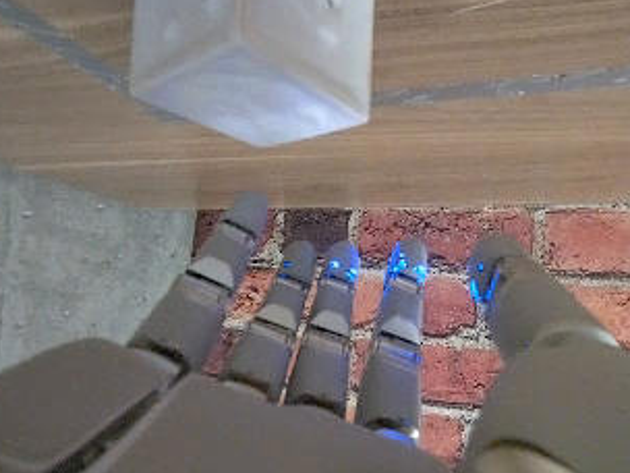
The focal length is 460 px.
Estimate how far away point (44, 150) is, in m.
0.375
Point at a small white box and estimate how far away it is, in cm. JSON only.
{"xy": [251, 17], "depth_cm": 11.2}
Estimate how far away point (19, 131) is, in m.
0.336
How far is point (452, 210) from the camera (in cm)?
49.7
